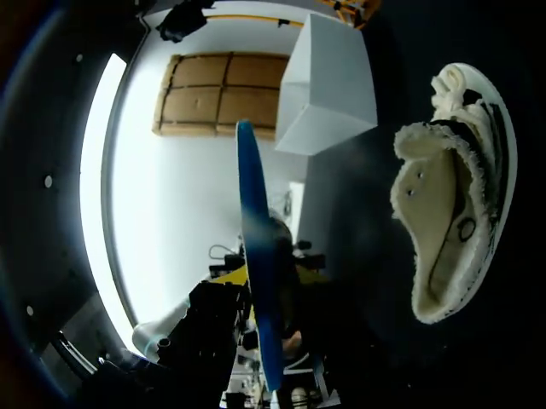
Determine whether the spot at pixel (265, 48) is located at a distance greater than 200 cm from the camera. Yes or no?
No.

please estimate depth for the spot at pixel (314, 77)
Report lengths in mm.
246

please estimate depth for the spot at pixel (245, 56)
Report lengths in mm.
1181

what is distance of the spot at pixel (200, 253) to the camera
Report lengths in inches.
60.3

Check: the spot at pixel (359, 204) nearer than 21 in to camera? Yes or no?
Yes.

